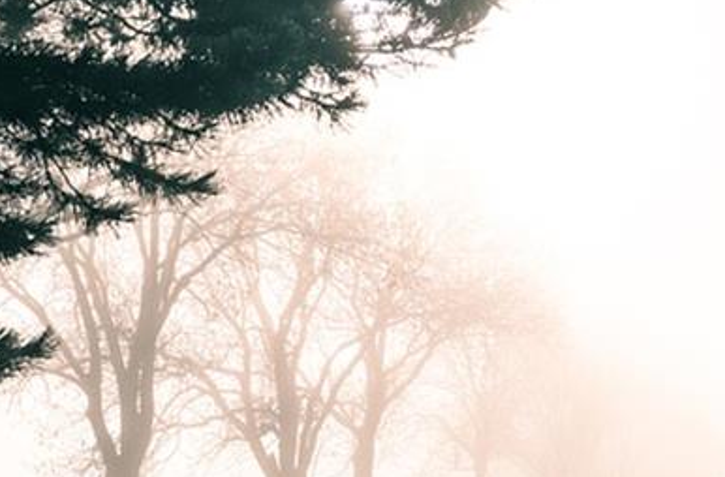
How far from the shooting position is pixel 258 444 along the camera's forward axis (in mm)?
46230

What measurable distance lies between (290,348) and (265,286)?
2257 millimetres

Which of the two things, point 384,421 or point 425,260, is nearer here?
point 425,260

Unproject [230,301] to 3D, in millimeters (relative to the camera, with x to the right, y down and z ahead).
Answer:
(-4248, 2017, 45165)

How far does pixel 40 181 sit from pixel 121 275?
95.1ft

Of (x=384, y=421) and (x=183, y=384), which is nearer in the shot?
(x=183, y=384)

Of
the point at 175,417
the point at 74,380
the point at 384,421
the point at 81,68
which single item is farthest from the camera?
the point at 384,421

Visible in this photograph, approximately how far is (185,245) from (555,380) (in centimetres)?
4037

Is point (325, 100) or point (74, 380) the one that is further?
point (74, 380)

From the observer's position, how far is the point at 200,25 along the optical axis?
12366mm

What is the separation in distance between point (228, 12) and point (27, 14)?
6.92 feet

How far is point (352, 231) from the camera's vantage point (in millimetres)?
41174

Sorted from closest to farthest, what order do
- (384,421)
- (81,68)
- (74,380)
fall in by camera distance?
(81,68) → (74,380) → (384,421)

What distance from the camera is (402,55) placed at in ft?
43.0

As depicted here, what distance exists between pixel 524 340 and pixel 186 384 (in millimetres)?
22803

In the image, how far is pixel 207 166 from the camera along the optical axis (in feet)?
126

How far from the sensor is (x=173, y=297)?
39388 mm

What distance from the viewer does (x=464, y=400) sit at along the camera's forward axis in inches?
2772

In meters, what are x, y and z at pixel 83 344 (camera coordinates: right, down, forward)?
(-8.27, 3.14, 41.45)

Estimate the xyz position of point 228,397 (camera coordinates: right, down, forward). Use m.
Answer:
(-4.46, 5.27, 46.66)

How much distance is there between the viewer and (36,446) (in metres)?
50.1

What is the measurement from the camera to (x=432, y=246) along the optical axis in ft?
159

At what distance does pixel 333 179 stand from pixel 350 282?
4.96 meters
